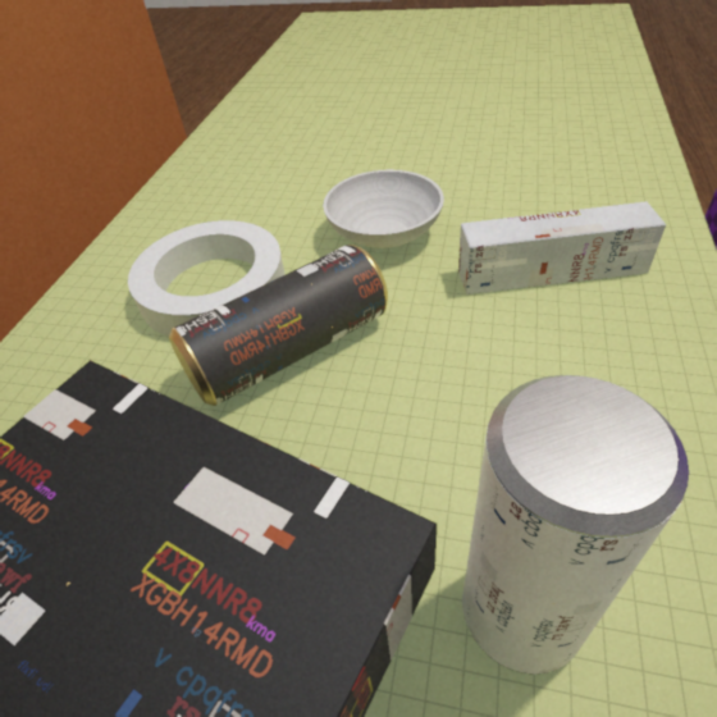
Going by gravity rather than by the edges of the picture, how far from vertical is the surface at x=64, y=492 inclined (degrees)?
90
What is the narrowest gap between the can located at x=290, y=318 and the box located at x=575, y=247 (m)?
0.062
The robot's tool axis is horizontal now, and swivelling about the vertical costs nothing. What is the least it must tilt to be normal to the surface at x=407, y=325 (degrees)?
90
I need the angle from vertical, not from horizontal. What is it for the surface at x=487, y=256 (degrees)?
0
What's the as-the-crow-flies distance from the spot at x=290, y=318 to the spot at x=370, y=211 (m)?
0.181
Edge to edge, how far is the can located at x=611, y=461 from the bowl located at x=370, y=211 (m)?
0.232
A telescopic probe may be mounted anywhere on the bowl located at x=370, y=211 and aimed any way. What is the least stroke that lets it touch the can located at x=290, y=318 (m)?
0.029
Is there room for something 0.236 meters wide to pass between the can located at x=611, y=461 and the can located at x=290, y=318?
no
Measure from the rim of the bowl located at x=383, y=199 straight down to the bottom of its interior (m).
0.030
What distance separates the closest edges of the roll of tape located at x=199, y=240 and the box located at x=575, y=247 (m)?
0.132
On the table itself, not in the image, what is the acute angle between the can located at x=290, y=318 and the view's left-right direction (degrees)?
35
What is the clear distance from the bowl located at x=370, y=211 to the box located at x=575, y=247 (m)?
0.029
